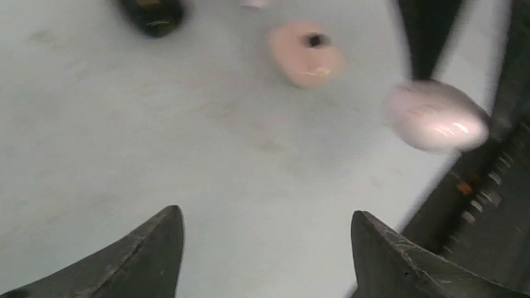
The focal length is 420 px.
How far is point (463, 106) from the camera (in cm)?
21.1
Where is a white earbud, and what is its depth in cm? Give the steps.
Position in the image: (437, 118)
Endpoints: (387, 116), (486, 116)
Apparent size = 486 - 387 = 99 px
True size ~ 5.0 cm
Depth = focal length * true size / apparent size = 420 * 5.0 / 99 = 21.2 cm
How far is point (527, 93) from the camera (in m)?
0.202
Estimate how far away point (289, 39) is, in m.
0.301
